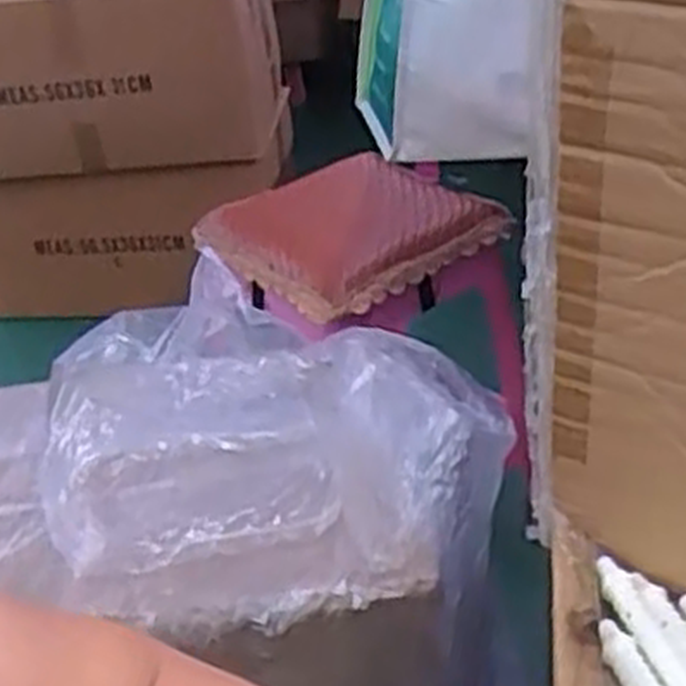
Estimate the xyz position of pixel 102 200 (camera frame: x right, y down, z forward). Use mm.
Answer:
(-429, -254, 1954)

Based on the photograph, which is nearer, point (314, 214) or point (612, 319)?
point (612, 319)

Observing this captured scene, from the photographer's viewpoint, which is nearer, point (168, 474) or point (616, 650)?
point (616, 650)

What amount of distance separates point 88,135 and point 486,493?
3.883 feet

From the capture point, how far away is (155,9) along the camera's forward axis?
170.1cm

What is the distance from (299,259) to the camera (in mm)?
1302

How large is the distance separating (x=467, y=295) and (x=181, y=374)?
0.444 meters

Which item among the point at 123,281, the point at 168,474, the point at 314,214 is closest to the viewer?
the point at 168,474

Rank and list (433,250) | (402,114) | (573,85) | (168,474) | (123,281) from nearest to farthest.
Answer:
(573,85) < (402,114) < (168,474) < (433,250) < (123,281)

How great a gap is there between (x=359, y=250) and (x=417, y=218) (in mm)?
94

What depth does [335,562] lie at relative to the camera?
87.5 centimetres

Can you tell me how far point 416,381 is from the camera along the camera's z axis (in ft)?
3.025

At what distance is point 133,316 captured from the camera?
1171 millimetres

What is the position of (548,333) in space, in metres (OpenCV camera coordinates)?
(0.092, -0.004, 0.491)

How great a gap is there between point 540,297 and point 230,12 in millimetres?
1353

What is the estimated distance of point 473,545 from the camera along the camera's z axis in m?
0.901

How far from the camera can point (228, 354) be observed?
1046mm

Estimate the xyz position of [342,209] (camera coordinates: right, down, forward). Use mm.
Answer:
(-1, -167, 1367)

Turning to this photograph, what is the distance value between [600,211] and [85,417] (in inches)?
22.89

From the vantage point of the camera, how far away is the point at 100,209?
1965mm

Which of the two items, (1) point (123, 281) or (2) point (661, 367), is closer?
(2) point (661, 367)

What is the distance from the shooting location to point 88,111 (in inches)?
72.18

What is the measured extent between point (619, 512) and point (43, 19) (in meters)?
1.499
